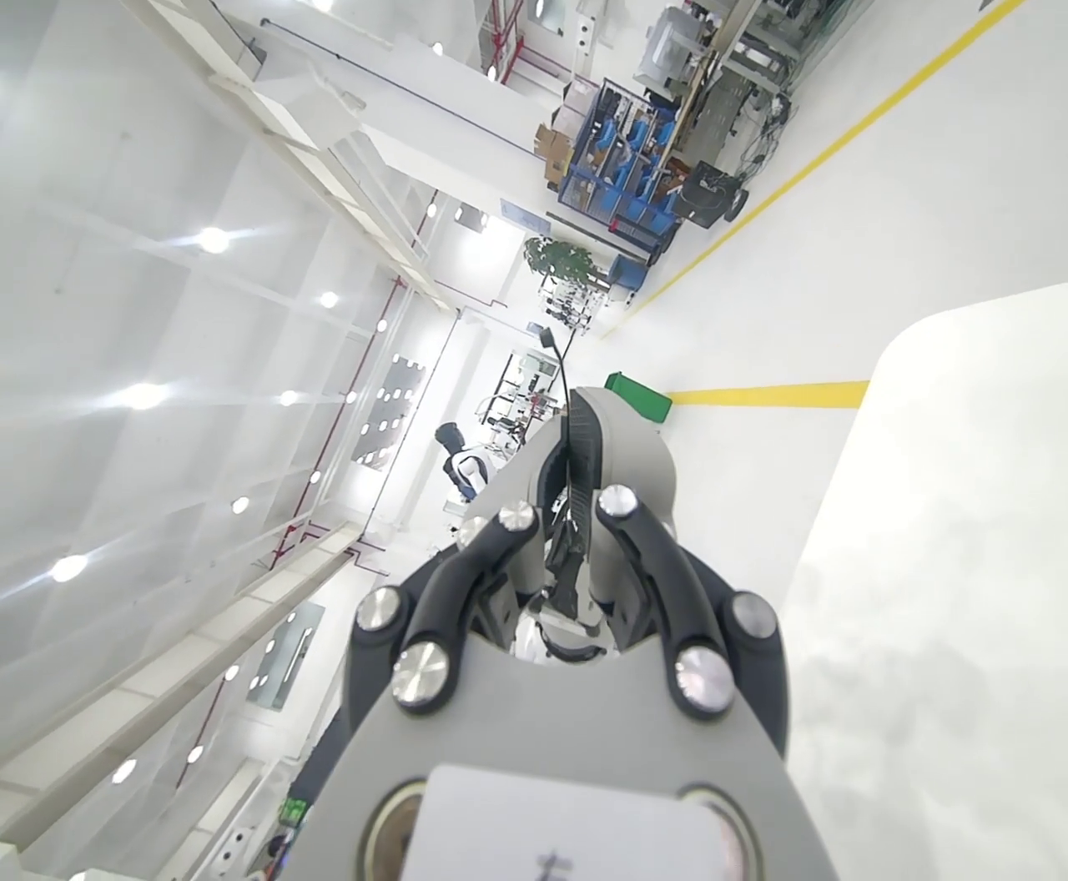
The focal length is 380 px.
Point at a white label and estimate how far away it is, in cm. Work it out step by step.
Position in the image: (484, 824)
Edges: (416, 823), (716, 823)
Apparent size = 716 - 416 = 300 px
Real size ~ 3.7 cm
Depth = focal length * real size / apparent size = 380 * 3.7 / 300 = 4.7 cm
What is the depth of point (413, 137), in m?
4.225
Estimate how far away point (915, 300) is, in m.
1.215
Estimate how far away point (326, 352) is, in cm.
617.4
